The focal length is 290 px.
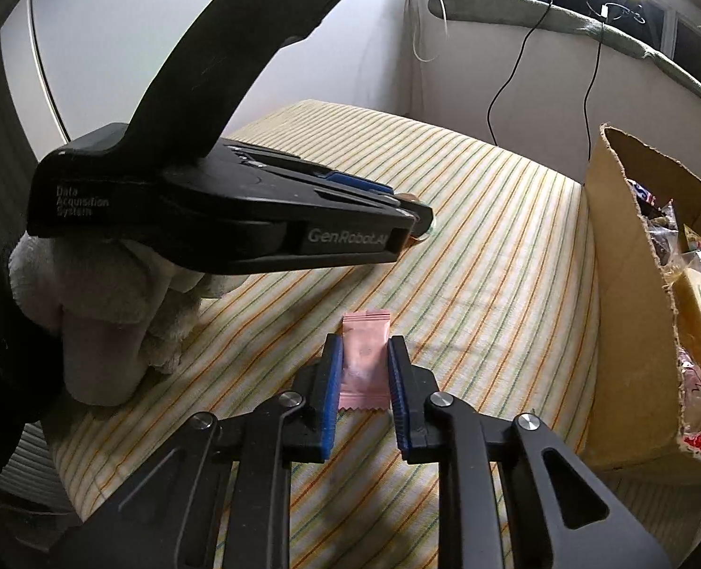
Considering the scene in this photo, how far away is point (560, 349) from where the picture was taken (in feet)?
0.38

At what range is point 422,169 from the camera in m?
0.21

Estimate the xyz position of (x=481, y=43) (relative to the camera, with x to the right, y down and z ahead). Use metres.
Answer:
(0.235, -0.437, 0.350)

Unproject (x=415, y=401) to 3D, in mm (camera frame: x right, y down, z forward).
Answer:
(19, 35, 79)

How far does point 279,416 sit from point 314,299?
0.08 m

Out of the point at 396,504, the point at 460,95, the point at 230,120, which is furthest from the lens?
the point at 460,95

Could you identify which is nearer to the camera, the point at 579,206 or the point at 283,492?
the point at 283,492

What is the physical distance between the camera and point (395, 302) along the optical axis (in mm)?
145

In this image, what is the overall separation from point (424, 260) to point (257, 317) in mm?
96

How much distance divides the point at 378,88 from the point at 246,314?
52.4cm

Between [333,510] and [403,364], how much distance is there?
6.7cm

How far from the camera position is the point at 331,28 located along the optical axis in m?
0.32

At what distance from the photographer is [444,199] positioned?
18.8 cm

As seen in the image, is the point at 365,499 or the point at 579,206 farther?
the point at 579,206

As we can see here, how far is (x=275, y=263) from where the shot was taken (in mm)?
67

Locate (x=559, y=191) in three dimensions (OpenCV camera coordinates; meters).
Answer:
(0.175, -0.076, 0.187)

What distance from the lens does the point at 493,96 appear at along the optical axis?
41.0cm

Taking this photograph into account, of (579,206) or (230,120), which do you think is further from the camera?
(230,120)

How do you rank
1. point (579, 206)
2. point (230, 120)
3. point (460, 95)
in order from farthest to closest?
point (460, 95), point (230, 120), point (579, 206)

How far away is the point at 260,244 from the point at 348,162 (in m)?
0.19

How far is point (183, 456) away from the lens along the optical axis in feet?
0.17

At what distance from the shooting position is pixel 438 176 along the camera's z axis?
20.4 cm

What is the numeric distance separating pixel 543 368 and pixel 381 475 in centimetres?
8.9
